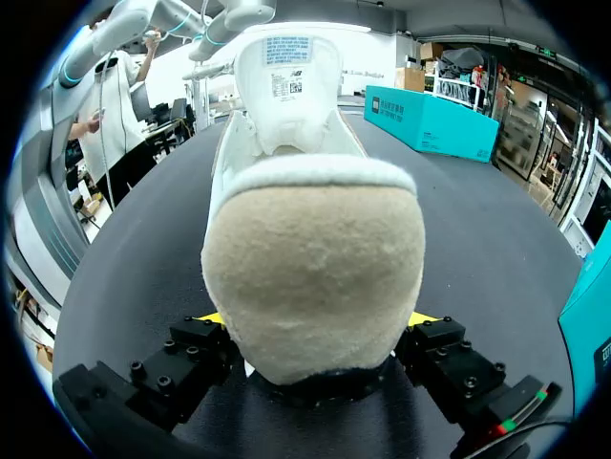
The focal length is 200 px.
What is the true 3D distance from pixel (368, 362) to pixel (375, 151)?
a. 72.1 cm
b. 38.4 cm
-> b
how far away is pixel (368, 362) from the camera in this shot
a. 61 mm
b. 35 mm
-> a
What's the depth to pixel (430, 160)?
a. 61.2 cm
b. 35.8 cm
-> b
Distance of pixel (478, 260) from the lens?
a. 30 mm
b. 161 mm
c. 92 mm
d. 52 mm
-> b
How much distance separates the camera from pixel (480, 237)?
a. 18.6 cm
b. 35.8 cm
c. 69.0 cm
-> a
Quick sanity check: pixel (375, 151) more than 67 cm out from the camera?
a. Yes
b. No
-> b
